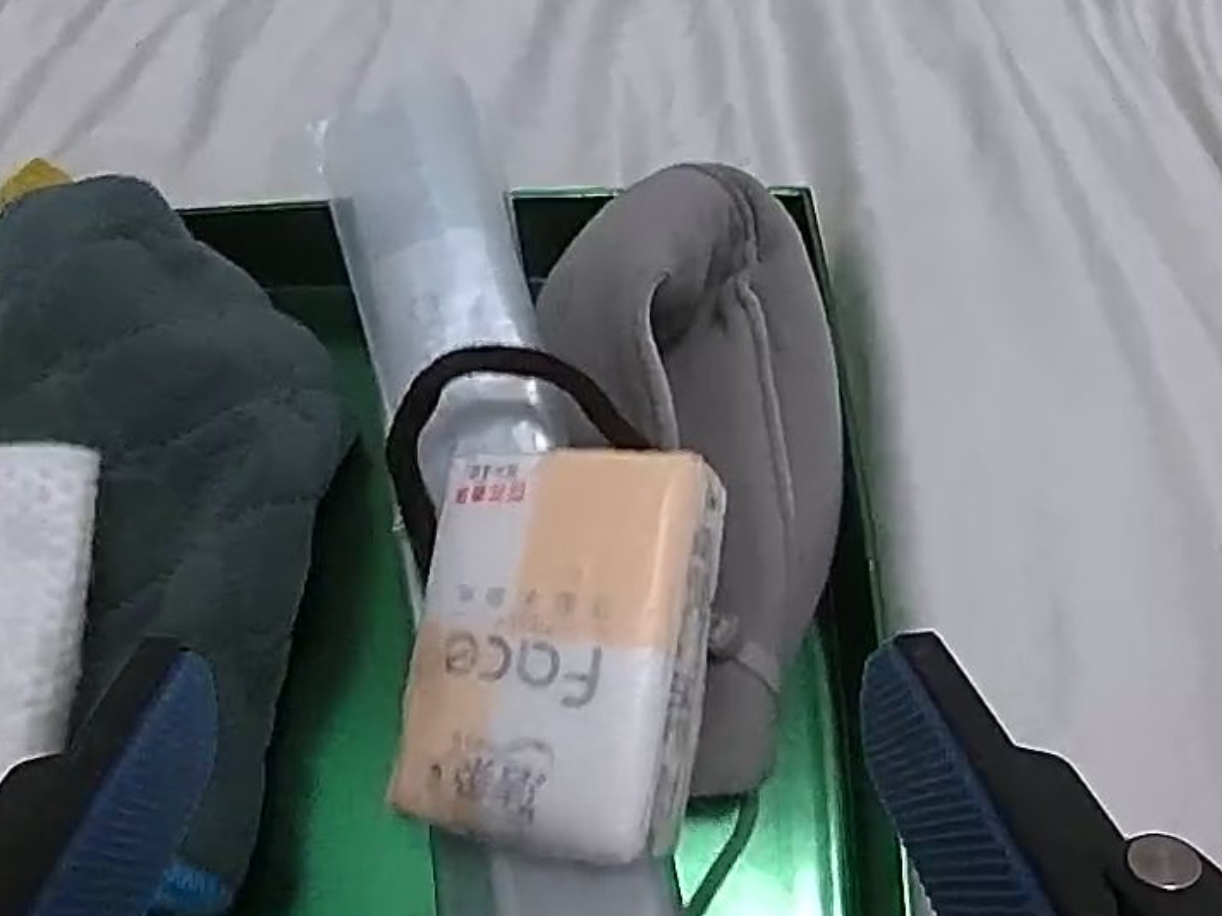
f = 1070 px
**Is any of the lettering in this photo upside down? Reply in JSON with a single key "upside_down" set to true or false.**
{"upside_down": true}

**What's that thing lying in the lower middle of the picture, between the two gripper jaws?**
An orange-and-white tissue pack

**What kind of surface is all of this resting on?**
It rests on a wrinkled white cloth that looks like a bedsheet.

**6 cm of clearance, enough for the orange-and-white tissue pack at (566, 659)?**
Yep

